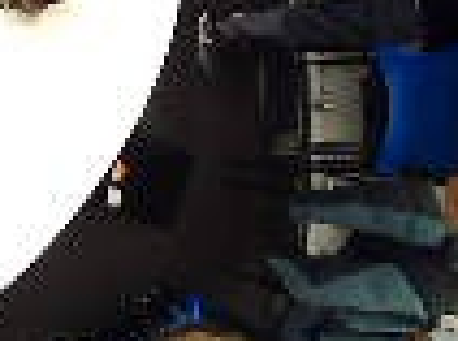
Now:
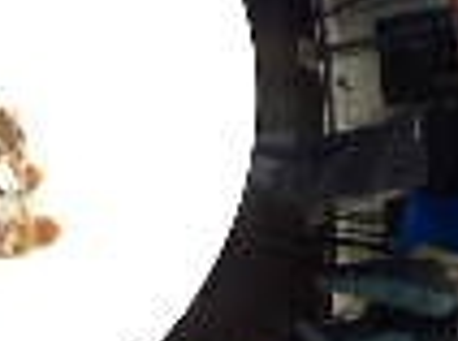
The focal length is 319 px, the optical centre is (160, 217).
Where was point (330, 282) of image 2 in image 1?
[305, 211]
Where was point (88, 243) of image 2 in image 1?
out of view
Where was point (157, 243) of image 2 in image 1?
[28, 89]
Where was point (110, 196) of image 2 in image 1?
out of view
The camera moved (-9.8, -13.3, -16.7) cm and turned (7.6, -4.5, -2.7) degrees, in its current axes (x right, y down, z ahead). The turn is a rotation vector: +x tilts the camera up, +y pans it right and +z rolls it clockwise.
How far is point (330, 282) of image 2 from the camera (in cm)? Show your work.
In image 1: (305, 211)
Lens distortion: too large to triangulate
Estimated depth ≈ 136.1 cm
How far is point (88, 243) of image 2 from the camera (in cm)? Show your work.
In image 1: out of view, so can't triangulate
Estimated depth ≈ 42.0 cm
